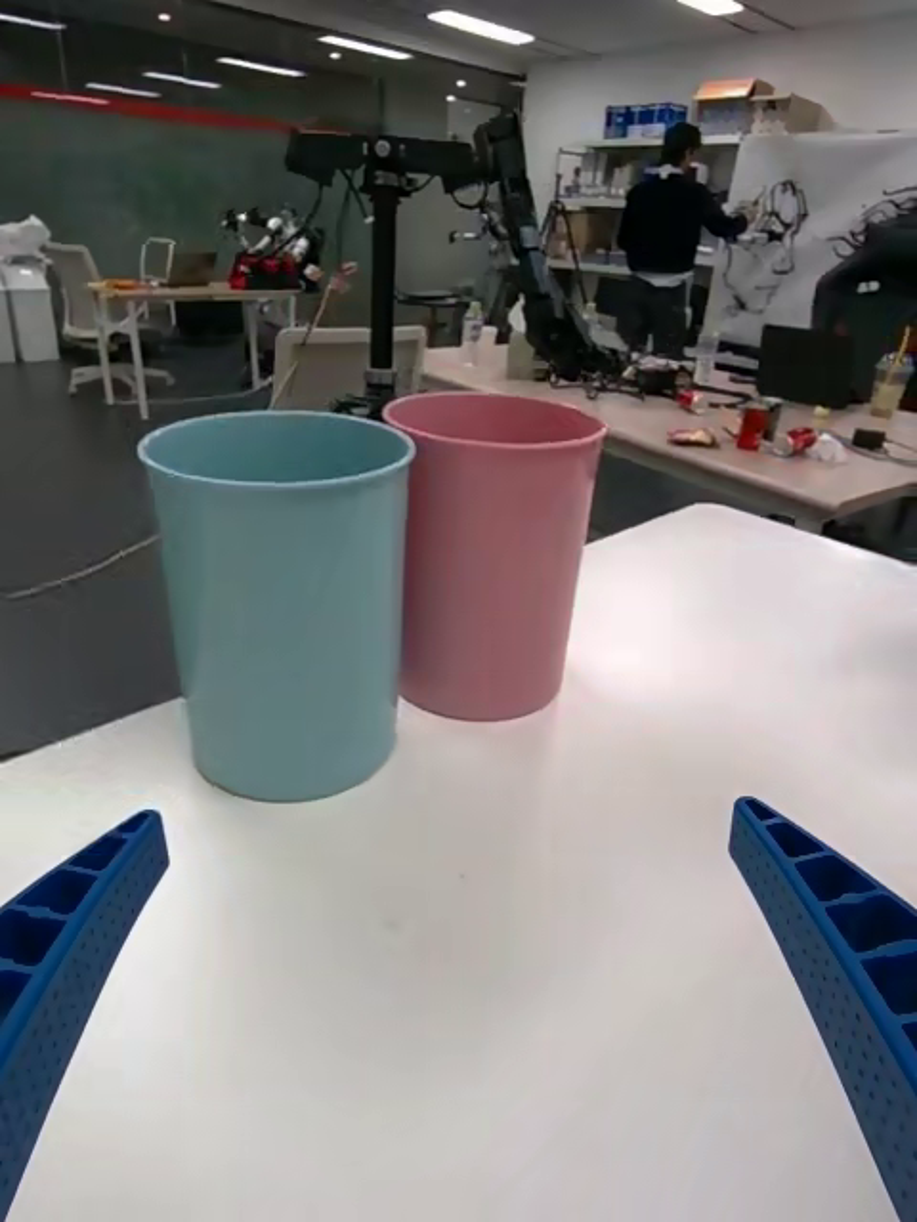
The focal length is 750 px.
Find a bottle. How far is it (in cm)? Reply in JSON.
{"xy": [472, 325], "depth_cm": 258.6}
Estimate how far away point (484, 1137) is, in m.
0.313
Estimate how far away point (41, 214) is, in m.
5.903
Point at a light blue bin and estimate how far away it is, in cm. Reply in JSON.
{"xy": [281, 566], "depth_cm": 41.1}
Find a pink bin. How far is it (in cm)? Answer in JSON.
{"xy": [497, 516], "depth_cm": 50.4}
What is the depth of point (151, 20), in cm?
592.1
